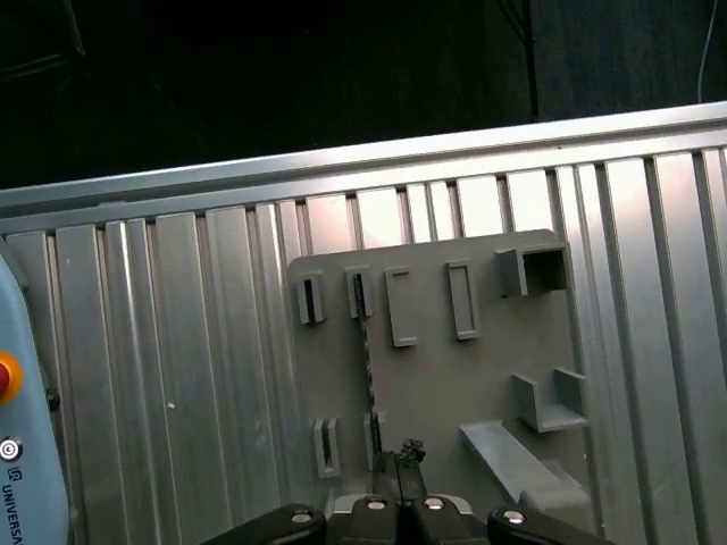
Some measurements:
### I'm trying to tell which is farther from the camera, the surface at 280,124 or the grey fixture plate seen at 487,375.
The surface at 280,124

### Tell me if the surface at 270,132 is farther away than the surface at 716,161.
Yep

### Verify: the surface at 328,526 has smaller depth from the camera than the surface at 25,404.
Yep

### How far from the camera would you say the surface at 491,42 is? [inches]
47 in

